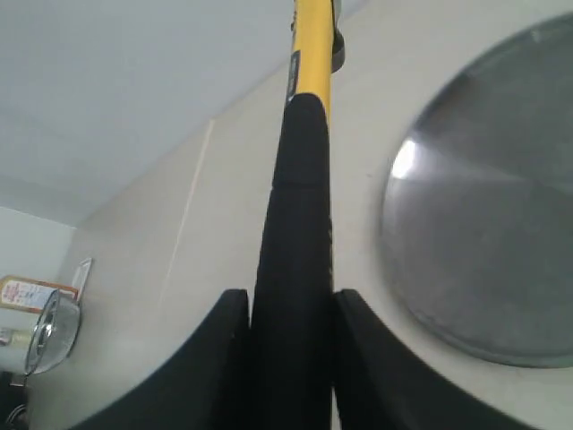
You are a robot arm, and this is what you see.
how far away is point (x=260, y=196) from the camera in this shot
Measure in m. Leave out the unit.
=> 0.553
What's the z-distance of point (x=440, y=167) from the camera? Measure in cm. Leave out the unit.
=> 31.2
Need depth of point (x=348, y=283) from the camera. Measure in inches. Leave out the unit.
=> 14.1
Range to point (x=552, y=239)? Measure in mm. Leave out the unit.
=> 235
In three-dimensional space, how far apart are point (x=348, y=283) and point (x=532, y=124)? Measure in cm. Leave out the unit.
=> 17.5
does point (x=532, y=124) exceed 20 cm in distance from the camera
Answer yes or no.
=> yes
